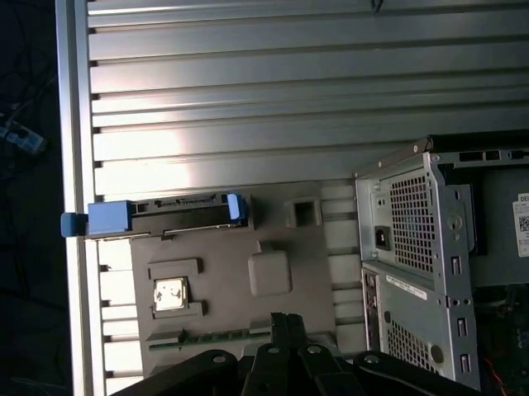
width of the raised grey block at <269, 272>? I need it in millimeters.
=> About 28 millimeters
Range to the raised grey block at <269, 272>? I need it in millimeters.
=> About 228 millimeters
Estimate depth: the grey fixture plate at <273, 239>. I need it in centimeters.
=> About 36.8 centimeters
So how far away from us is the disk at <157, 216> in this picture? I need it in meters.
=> About 0.219 meters
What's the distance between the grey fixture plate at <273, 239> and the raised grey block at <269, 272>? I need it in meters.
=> About 0.141 meters
